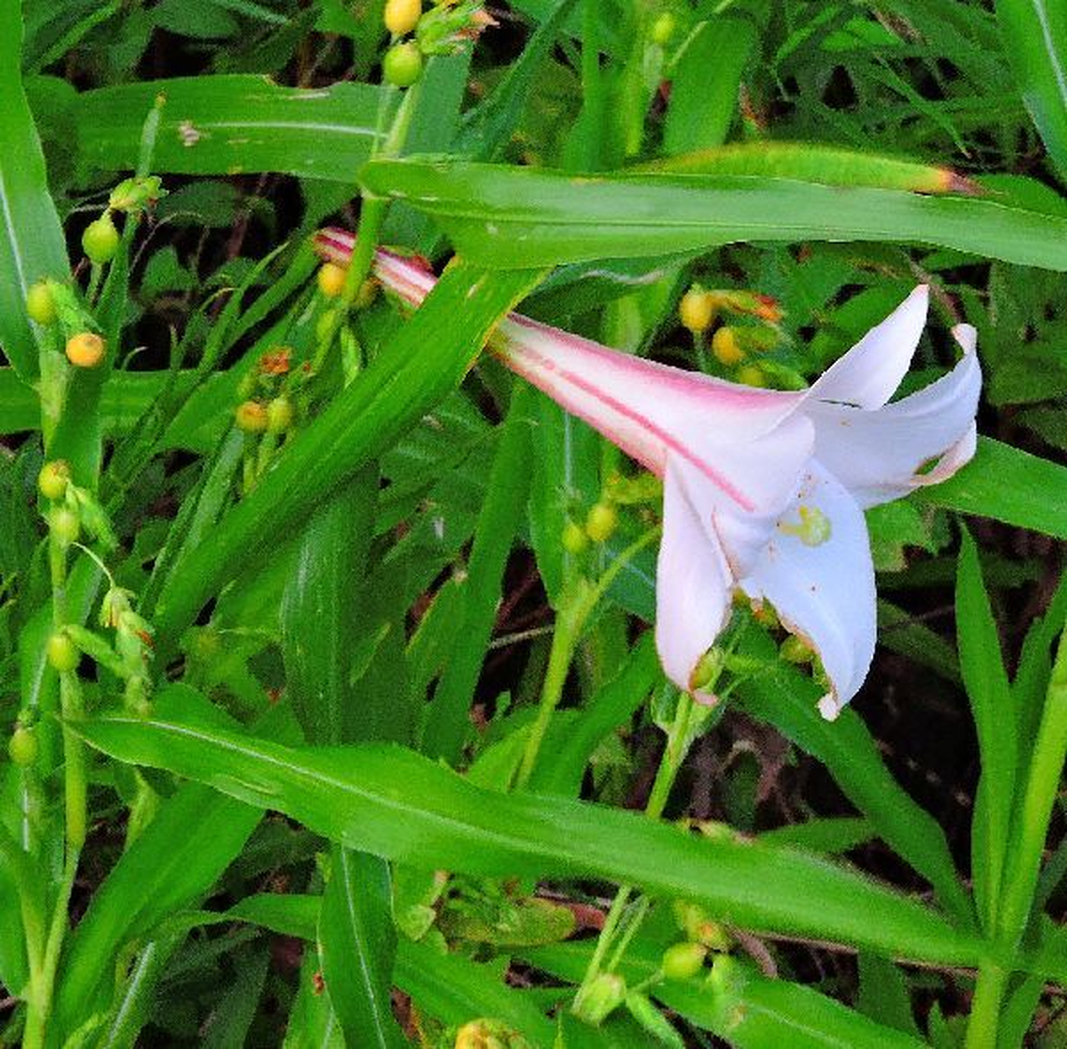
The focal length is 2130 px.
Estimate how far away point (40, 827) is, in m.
0.47
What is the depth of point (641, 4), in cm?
56.2
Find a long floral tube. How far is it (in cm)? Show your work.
Position in the image: (754, 470)
Edges: (317, 246), (861, 518)
Span in the image = √((861 − 317)² + (518 − 246)²) = 608 px
Physical span ≈ 12.5 cm
Depth = focal length × physical span ÷ span in the image = 2130 × 12.5 ÷ 608 = 43.8 cm
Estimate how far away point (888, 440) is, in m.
0.45
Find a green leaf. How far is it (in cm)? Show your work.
Position in the image: (525, 832)
Edges: (70, 726), (980, 946)
Span in the image = √((980 − 70)² + (946 − 726)²) = 936 px
Physical span ≈ 19.9 cm
Depth = focal length × physical span ÷ span in the image = 2130 × 19.9 ÷ 936 = 45.3 cm
